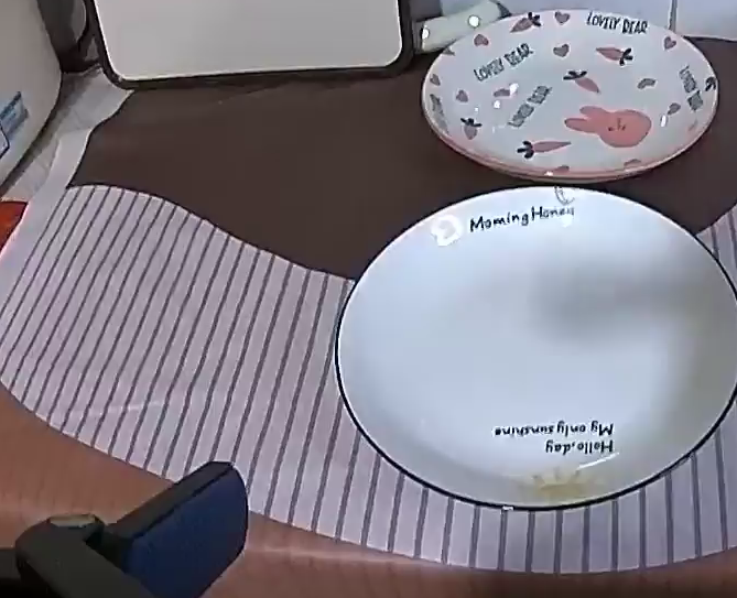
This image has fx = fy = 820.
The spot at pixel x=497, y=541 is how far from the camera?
The camera is 0.379 m from the spot at pixel x=497, y=541.
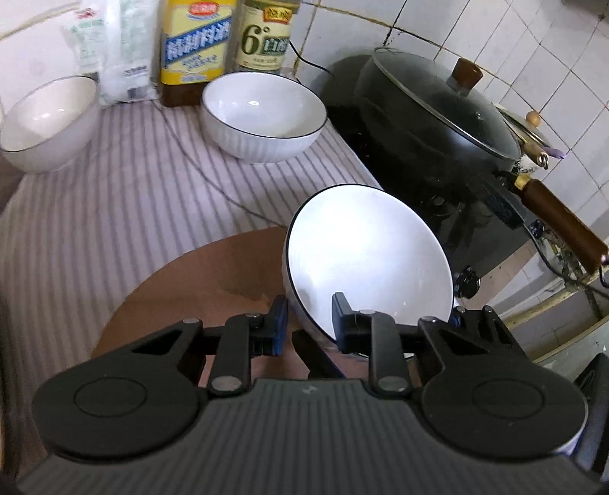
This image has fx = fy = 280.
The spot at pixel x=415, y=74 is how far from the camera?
The camera is 0.295 m from the spot at pixel x=415, y=74.
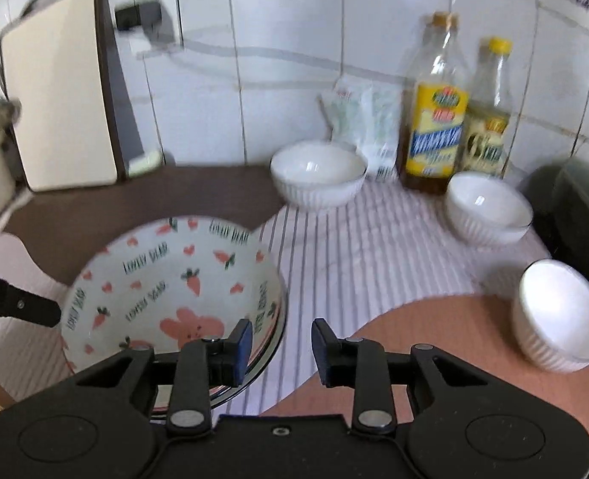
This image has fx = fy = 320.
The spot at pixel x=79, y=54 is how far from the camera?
The camera is 0.352 m from the spot at pixel x=79, y=54.
